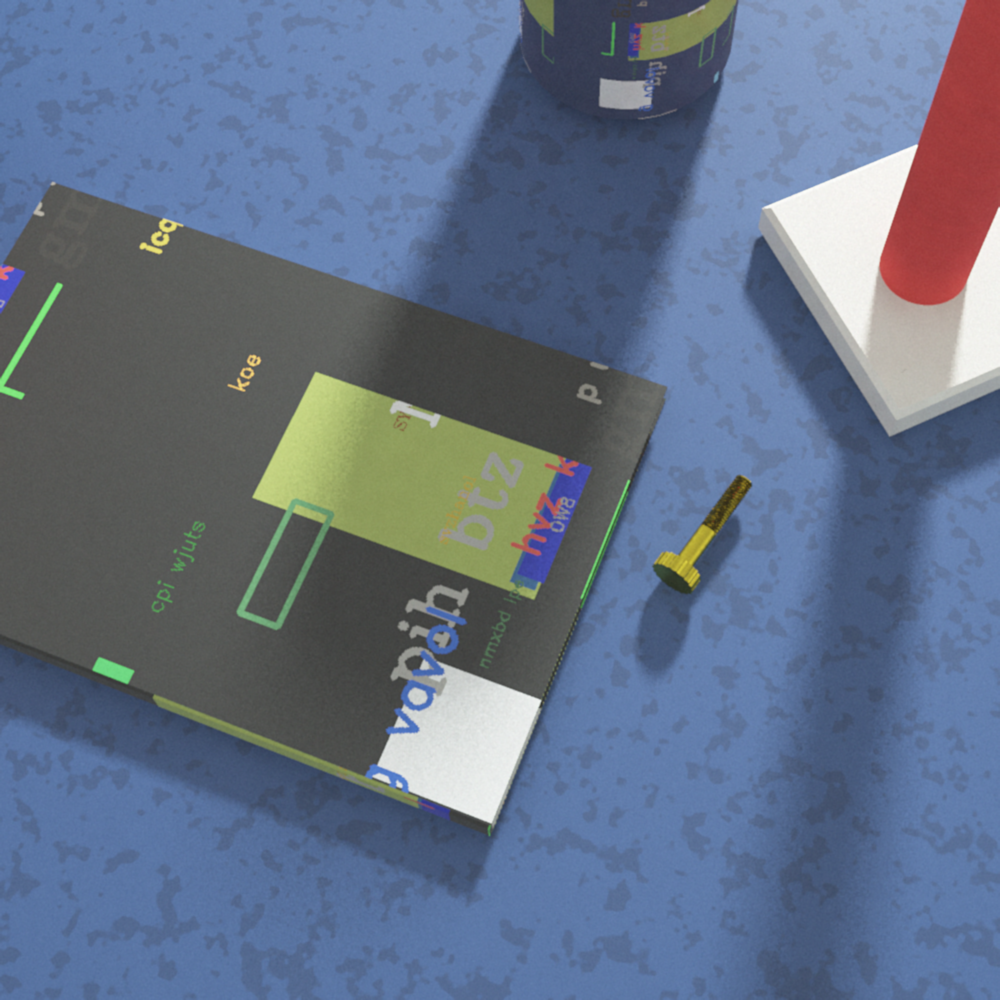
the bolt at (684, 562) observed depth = 484 millimetres
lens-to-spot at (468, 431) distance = 510 millimetres
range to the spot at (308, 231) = 553 millimetres
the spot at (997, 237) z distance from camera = 527 millimetres
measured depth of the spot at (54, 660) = 485 millimetres
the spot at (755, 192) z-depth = 555 millimetres
